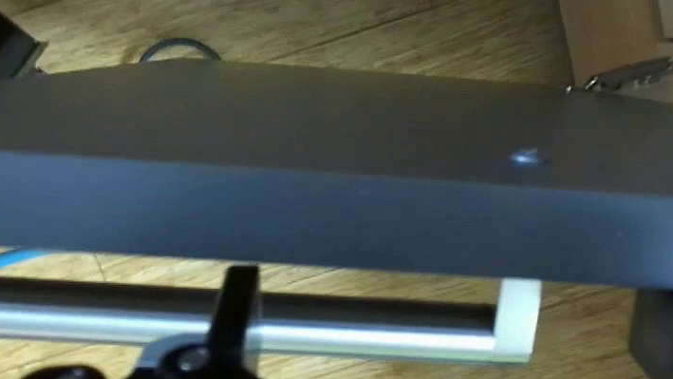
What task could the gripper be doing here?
Possibly reaching for a metal bar handle
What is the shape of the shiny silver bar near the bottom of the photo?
Long, straight bar
Figure out whether pixel x=656, y=257 or pixel x=636, y=372 is nearer the camera.
Pixel x=656, y=257.
Say the depth of the spot at pixel x=627, y=72. [metres]
0.646 m.
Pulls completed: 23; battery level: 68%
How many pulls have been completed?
23 pulls have been completed.
Pixel x=196, y=377 closer than pixel x=507, y=375? Answer yes or no.
Yes.
If I'm looking through this camera, how far away is pixel x=274, y=18? [metres]
0.835 m.
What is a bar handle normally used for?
Pulling something open or closed
